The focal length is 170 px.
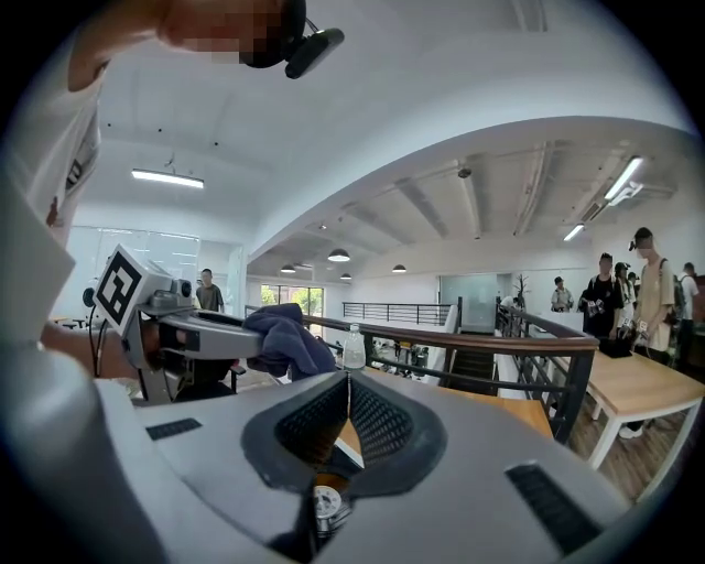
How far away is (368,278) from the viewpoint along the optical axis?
23.920 ft

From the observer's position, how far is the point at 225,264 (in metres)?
3.243

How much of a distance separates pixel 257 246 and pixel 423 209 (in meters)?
4.147

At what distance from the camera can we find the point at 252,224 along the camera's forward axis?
3288mm

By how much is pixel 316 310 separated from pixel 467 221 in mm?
6739

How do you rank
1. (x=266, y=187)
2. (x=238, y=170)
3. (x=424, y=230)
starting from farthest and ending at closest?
(x=424, y=230), (x=266, y=187), (x=238, y=170)

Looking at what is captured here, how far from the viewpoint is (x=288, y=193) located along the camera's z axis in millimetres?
2178

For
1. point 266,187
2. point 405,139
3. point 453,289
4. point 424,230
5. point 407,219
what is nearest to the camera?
point 405,139

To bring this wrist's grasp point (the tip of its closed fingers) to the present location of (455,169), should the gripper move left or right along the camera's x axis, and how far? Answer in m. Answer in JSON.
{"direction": "right", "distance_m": 1.607}

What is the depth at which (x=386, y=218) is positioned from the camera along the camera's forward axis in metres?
4.513

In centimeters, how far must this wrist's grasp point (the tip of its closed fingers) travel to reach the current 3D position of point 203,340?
12.4

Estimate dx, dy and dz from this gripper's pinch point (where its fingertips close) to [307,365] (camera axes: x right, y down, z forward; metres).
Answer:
(-0.034, 0.017, 0.034)

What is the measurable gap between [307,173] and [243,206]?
2.276m

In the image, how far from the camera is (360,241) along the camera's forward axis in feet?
19.057

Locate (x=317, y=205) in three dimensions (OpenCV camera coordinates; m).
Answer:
(-0.358, -0.856, 1.586)

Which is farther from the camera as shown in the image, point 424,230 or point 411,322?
point 411,322

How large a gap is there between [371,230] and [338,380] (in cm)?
542.8

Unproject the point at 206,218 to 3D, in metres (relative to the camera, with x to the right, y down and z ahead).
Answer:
(-2.969, -1.421, 2.580)

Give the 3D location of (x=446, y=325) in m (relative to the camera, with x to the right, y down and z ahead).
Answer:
(2.622, 1.035, 4.205)

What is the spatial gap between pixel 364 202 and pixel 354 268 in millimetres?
4079

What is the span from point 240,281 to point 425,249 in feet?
19.800

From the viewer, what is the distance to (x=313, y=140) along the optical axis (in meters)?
1.851

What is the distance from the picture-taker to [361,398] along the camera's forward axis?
88 mm

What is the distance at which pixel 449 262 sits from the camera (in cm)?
546.5

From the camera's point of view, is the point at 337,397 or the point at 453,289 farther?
the point at 453,289

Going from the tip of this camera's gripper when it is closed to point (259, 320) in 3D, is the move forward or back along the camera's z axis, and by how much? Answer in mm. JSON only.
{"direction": "forward", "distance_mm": 50}

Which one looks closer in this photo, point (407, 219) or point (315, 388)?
point (315, 388)
